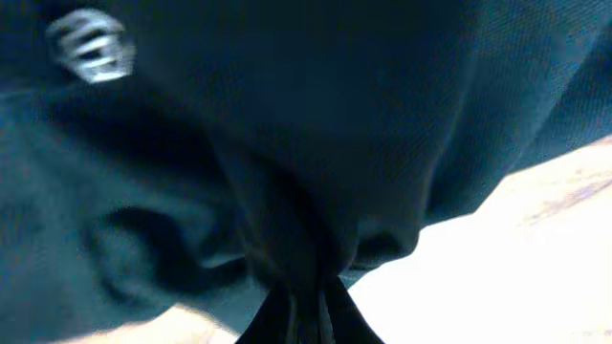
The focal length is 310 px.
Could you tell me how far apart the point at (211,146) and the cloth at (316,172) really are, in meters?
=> 0.032 meters or so.
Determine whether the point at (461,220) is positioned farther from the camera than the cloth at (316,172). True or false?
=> True
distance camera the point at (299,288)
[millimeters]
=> Somewhere near 83 millimeters.
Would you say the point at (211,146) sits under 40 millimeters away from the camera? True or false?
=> False
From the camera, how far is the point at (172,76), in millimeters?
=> 81 millimeters or so.
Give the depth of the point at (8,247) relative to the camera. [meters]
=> Roughly 0.101 meters from the viewpoint.
